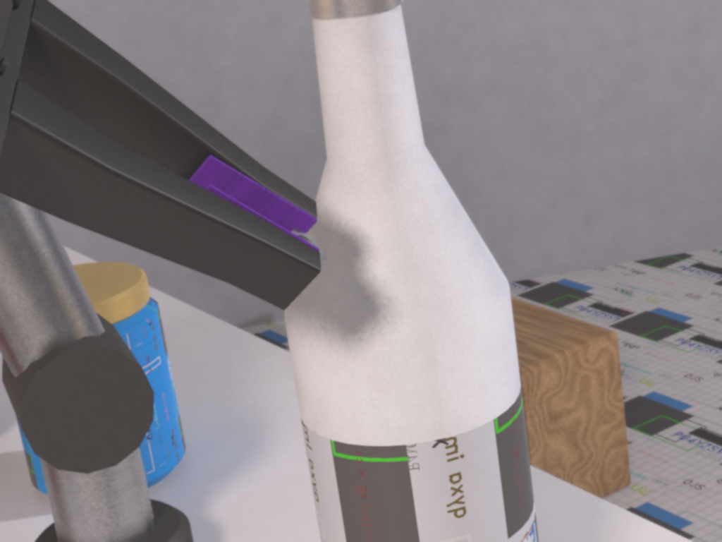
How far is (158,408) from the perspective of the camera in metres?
0.830

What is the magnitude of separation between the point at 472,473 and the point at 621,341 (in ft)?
8.474

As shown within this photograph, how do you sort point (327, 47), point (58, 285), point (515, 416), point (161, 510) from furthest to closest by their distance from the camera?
point (161, 510)
point (58, 285)
point (515, 416)
point (327, 47)

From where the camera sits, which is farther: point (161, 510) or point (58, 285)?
point (161, 510)

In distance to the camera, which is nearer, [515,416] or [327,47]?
[327,47]

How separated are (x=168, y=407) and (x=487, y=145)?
2.559 meters

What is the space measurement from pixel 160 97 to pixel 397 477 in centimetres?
15.3

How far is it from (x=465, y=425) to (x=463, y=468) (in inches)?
0.58

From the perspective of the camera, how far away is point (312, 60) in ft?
10.651

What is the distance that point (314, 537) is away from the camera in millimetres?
759

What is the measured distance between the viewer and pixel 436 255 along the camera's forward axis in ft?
1.599

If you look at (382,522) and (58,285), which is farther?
(58,285)

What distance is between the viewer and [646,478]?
2487 millimetres

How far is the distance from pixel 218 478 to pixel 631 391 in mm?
2057

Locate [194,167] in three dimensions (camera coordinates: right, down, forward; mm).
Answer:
(-46, -28, 424)

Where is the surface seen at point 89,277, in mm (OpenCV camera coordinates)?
(-147, 4, 839)

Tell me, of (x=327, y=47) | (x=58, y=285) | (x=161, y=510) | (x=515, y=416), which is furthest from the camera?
(x=161, y=510)

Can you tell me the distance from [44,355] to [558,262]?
2.844 metres

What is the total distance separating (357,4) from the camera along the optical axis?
47.2 cm

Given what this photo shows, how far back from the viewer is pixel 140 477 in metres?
0.703

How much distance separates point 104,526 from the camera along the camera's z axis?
692mm

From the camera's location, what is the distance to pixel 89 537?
69.3 centimetres

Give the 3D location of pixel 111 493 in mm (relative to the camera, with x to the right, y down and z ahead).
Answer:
(-111, 99, 689)
